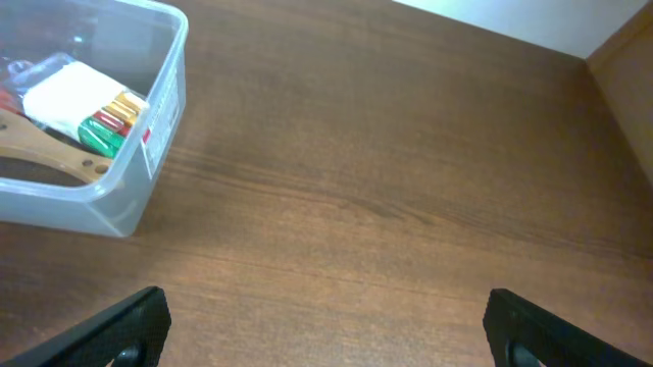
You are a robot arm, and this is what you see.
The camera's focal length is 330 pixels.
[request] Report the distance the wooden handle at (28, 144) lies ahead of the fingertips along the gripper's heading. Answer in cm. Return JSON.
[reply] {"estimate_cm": 18.9}
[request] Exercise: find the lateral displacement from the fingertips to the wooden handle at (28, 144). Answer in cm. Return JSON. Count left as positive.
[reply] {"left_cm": 24.8}
